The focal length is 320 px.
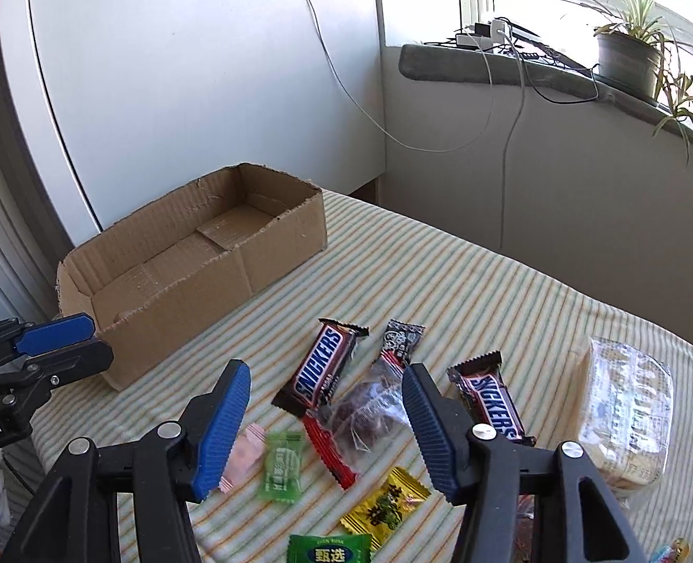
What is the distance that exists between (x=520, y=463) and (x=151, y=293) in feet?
1.07

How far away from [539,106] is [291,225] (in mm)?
497

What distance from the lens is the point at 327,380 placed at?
0.650 ft

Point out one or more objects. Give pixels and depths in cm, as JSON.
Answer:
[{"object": "red stick packet", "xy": [329, 450], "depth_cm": 16.6}, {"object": "yellow sachet", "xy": [385, 505], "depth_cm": 14.2}, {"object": "pale green candy", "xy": [279, 466], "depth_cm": 16.3}, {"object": "box", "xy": [196, 280], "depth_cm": 21.7}, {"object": "dark green packet", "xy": [329, 554], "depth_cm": 12.3}]

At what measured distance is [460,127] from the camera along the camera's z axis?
22.12 inches

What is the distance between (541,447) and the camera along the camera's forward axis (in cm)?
16.3

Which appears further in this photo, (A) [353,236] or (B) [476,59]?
(B) [476,59]

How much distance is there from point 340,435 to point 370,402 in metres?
0.03

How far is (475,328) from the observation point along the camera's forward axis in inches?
9.47

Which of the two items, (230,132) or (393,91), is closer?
(230,132)

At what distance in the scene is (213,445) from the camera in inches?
2.79

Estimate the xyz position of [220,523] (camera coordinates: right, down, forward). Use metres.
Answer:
(-0.071, 0.142, 0.138)

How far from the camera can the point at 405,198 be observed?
0.76m

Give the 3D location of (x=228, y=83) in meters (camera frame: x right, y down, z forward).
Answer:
(-0.157, -0.275, 0.361)

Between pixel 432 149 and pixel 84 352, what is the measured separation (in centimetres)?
68.1

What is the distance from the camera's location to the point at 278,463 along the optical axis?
0.540 ft

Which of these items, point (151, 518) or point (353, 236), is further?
point (353, 236)

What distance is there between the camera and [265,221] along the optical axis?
367 mm
